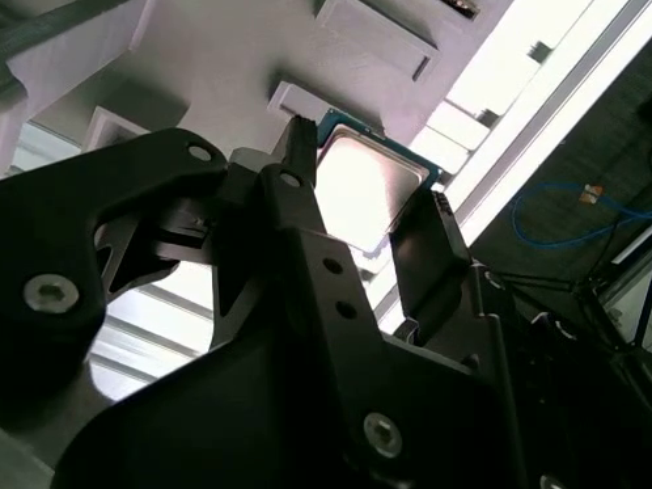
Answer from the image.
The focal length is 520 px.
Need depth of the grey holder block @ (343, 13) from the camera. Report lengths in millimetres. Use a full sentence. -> The grey holder block @ (343, 13) is at a depth of 229 mm.
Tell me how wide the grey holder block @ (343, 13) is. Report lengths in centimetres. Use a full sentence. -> To grasp the grey holder block @ (343, 13), the gripper must open about 1.7 cm.
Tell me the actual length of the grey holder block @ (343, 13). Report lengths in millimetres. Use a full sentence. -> The actual length of the grey holder block @ (343, 13) is close to 58 mm.
